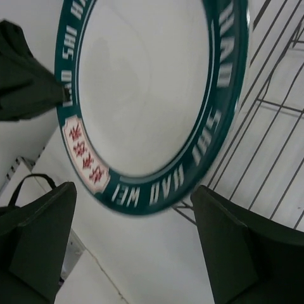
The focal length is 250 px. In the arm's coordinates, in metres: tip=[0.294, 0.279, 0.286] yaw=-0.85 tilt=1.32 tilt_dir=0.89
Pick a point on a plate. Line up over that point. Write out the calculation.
Plate: pixel (145, 88)
Where the gripper would land: (136, 192)
Error right in the image ≈ 0.016 m
Error up in the image ≈ 0.063 m
Image right, in the arm's axes = (cos(yaw), sin(yaw)) = (cos(-0.85), sin(-0.85)) = (0.660, -0.751)
Image up, in the arm's axes = (-sin(yaw), cos(yaw)) = (0.751, 0.660)
Move = error right · image right + error up · image up = 0.016 · (0.660, -0.751) + 0.063 · (0.751, 0.660) = (0.058, 0.030) m
New position = tip + move = (0.294, 0.279) + (0.058, 0.030) = (0.352, 0.309) m
Length of the move = √(0.058² + 0.030²) = 0.065 m
Lined up to begin with (within 0.02 m)? 0.065 ≥ 0.02, so no
